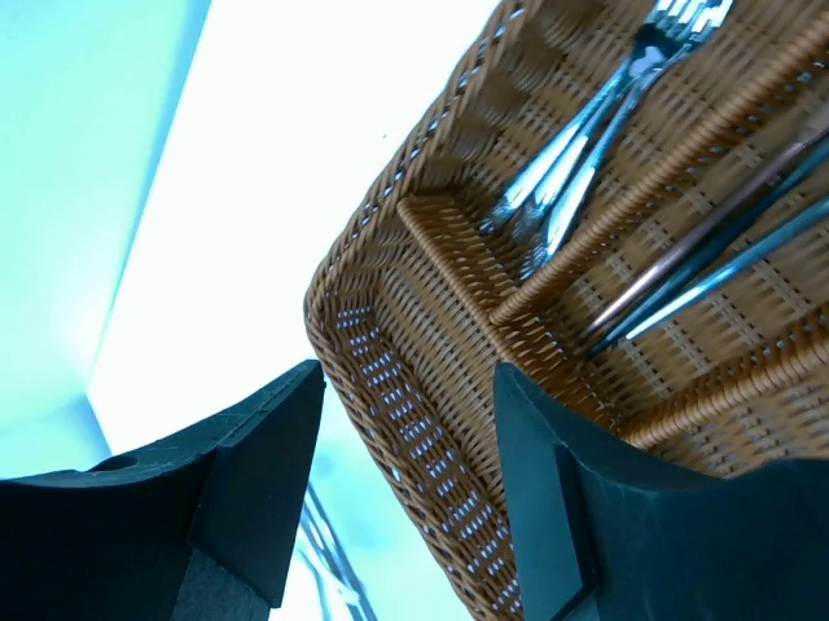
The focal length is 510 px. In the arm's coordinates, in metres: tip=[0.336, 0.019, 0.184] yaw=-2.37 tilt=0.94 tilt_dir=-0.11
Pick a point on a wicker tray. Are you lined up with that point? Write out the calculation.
Wicker tray: at (428, 401)
Spot straight below the gripper: (614, 299)
Offset right in the picture ≈ -0.125 m
Offset up in the picture ≈ -0.088 m
Picture right, in the arm's axes = (cos(yaw), sin(yaw)) = (cos(-2.37), sin(-2.37)) = (-0.717, -0.697)
Picture up, in the arm's axes = (-sin(yaw), cos(yaw)) = (0.697, -0.717)
Move = offset right · picture right + offset up · picture up = -0.125 · (-0.717, -0.697) + (-0.088) · (0.697, -0.717) = (0.028, 0.150) m
Target = tip + move = (0.336, 0.019) + (0.028, 0.150) = (0.364, 0.169) m
Length of the move = √(0.028² + 0.150²) = 0.153 m
Lined up (within 0.02 m)? 0.153 ≥ 0.02, so no
